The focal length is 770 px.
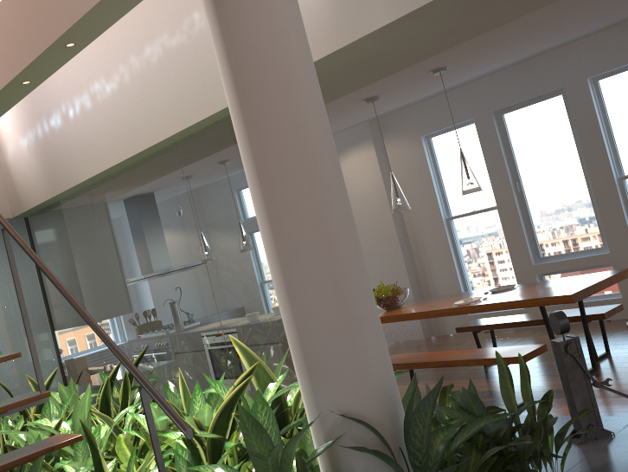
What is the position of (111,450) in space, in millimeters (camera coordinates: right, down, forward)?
(-1106, 1169, 4156)

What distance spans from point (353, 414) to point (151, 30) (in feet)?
8.79

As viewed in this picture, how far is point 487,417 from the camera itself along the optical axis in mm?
2601

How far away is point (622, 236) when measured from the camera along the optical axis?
7526 millimetres

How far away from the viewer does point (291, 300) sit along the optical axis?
2556 mm

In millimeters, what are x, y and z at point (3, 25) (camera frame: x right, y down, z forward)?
(-1623, -1101, 3897)

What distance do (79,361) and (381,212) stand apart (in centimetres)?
454

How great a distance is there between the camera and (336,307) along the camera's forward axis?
252cm

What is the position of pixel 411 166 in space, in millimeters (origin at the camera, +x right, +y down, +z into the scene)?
(1149, -822, 9158)

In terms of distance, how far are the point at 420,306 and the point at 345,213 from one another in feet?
14.0

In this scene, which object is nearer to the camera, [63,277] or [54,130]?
[54,130]

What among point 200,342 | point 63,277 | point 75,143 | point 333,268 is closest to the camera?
point 333,268

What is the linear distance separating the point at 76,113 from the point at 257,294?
6.24 feet

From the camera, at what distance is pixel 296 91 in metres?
2.53

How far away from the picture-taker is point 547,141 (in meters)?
7.97

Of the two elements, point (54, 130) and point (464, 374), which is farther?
point (464, 374)

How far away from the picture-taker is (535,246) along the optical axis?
827 cm

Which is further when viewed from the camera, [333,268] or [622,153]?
[622,153]

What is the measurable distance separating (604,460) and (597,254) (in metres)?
4.98

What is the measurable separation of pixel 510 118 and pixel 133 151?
15.9 ft

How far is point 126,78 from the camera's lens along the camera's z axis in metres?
4.54

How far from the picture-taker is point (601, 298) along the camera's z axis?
25.8 feet

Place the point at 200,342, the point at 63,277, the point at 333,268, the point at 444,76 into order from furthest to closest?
the point at 444,76, the point at 63,277, the point at 200,342, the point at 333,268
